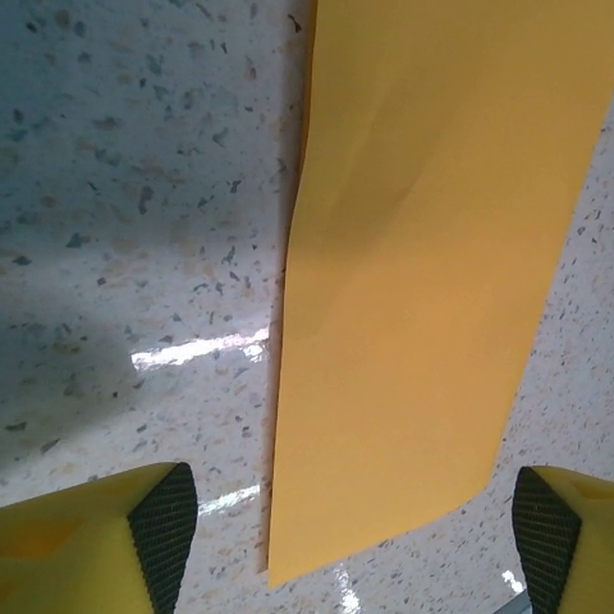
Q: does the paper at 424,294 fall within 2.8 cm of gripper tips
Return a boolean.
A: False
